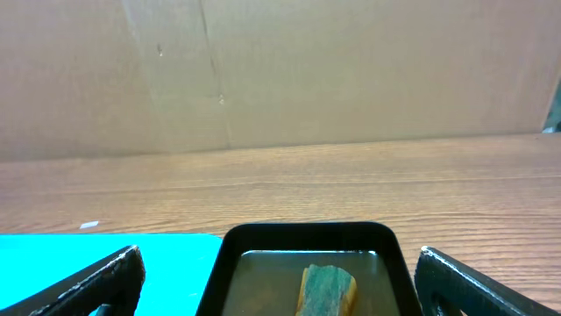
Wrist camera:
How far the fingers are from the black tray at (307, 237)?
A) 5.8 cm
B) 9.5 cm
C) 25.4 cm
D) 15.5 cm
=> C
